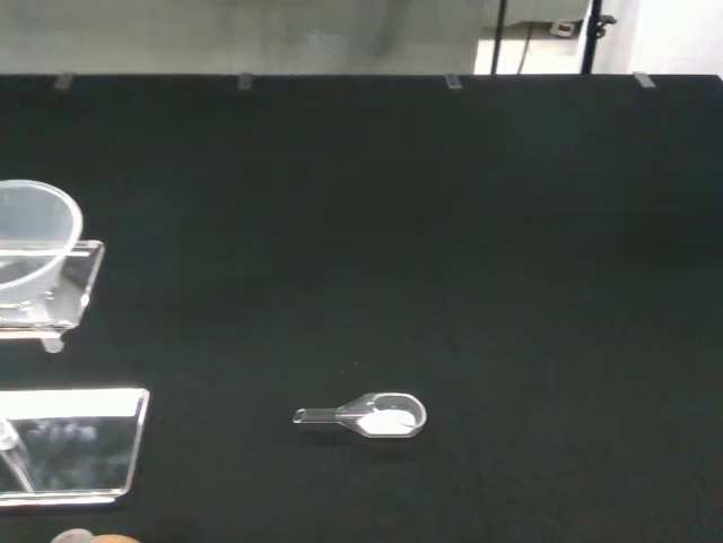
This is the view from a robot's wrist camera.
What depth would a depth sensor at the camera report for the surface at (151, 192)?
From where the picture was taken, the surface at (151, 192) is about 78.1 centimeters away.
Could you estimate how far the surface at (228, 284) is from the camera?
The camera sees the surface at (228, 284) at a depth of 67.9 centimeters.
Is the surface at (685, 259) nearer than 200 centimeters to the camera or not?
Yes.
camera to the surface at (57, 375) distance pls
The depth of the surface at (57, 375) is 59.1 centimeters.
